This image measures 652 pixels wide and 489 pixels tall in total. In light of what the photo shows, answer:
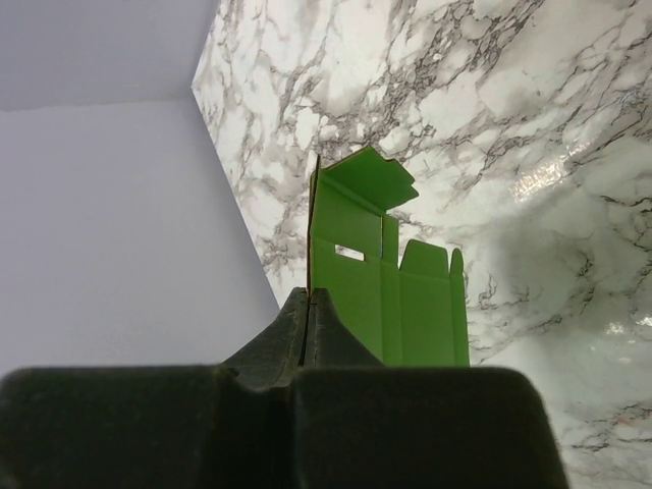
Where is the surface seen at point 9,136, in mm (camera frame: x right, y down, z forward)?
(-485, -168, 601)

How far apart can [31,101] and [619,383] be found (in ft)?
2.666

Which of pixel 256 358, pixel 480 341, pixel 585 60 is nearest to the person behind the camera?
pixel 256 358

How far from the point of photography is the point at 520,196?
29.9 cm

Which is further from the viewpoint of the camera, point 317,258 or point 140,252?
point 140,252

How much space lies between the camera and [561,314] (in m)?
0.298

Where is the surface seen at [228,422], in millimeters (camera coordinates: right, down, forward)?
(-10, 18, 42)

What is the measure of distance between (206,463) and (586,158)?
0.294 m

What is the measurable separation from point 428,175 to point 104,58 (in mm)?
534

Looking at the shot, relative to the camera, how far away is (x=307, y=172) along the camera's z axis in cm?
51.2

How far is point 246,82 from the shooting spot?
57.0 centimetres

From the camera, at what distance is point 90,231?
61.3 cm

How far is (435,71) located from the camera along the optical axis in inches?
12.87

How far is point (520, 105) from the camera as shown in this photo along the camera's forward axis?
281 millimetres

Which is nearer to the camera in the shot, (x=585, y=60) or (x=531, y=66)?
(x=585, y=60)

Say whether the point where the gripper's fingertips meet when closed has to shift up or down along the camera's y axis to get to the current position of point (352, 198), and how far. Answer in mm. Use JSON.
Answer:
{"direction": "up", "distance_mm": 42}

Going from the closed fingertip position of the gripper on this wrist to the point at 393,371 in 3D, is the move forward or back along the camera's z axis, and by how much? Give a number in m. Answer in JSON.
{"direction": "back", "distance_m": 0.115}

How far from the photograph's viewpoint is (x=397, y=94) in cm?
36.4

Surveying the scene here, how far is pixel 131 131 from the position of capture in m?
0.696

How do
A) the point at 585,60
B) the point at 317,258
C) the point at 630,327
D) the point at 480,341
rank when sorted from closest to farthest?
the point at 317,258
the point at 585,60
the point at 630,327
the point at 480,341

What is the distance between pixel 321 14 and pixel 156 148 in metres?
0.425

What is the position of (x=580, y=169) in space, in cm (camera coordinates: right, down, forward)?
(16.6, -5.1, 26.2)

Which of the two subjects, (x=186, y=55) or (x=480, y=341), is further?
(x=186, y=55)

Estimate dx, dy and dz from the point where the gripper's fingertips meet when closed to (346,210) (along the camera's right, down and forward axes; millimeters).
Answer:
(14, -36, 30)

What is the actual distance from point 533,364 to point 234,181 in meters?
0.535

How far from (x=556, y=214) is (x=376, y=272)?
6.65 inches

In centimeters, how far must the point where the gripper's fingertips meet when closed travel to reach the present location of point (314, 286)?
0.5
